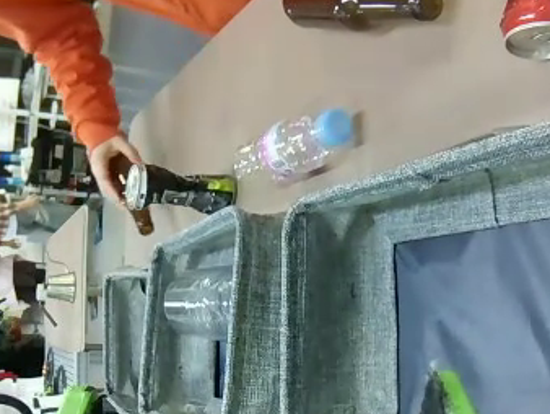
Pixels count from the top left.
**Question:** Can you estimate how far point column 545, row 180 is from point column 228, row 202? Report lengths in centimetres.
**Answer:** 46.8 cm

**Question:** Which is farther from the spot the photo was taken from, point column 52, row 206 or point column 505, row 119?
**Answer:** Point column 52, row 206

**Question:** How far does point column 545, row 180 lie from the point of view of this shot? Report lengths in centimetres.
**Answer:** 32.8 cm

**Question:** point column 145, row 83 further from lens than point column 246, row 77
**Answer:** Yep

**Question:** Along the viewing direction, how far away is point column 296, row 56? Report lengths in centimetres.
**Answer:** 63.2 cm

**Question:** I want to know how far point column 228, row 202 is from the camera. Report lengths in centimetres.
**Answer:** 74.1 cm

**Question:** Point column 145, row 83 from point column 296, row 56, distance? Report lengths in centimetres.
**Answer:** 386.4 cm

